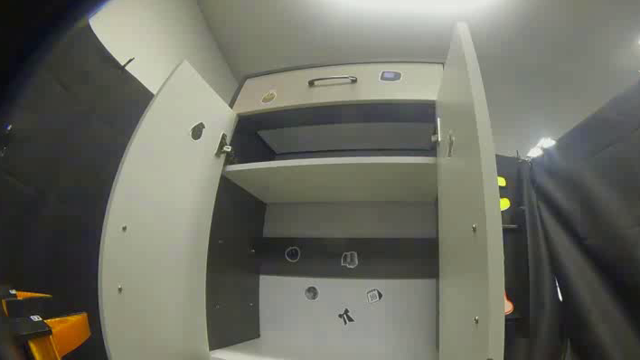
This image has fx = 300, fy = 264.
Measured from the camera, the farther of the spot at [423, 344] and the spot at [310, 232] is the spot at [310, 232].
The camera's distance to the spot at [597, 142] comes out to 31in.
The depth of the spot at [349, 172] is 25in.
